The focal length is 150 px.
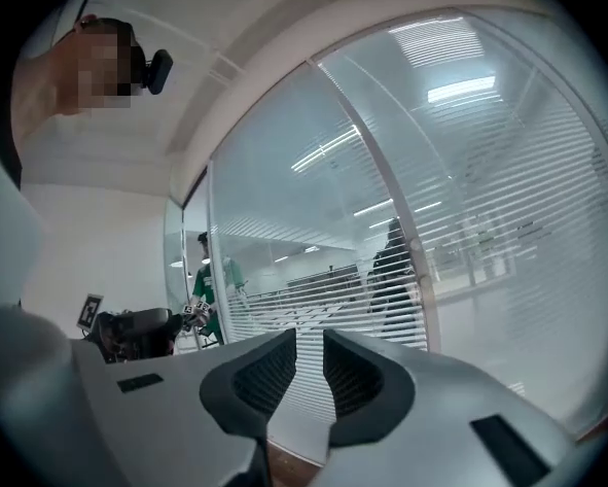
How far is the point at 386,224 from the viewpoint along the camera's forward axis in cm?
38.9

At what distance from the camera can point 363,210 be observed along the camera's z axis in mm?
430

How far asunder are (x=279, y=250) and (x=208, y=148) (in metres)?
1.252

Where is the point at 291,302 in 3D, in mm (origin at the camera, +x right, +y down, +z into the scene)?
(-48, 226, 572)

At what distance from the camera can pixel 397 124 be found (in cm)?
36.2

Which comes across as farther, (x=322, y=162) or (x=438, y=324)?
(x=322, y=162)

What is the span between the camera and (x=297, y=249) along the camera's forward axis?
56.8cm

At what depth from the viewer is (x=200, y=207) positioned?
1.233 metres

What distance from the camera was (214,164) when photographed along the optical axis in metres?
1.044

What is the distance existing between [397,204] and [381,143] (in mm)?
198

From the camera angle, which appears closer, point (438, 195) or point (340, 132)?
point (438, 195)

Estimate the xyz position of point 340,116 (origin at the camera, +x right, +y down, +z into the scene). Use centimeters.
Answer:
(13.0, -46.7, 47.7)

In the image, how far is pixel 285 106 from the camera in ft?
2.139

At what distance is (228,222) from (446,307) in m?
1.017

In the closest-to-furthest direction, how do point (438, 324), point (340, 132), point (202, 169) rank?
point (438, 324)
point (340, 132)
point (202, 169)

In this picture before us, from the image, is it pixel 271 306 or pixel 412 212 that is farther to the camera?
pixel 271 306

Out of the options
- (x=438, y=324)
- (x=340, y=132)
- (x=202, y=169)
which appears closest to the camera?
(x=438, y=324)

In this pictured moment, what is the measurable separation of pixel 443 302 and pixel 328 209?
420 mm

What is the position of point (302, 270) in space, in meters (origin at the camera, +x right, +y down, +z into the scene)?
(-0.004, 0.096, 0.548)

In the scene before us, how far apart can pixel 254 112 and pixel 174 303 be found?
1.770 meters

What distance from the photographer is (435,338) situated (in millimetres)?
281

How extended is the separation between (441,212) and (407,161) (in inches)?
6.53

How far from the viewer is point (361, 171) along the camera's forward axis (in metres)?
0.434
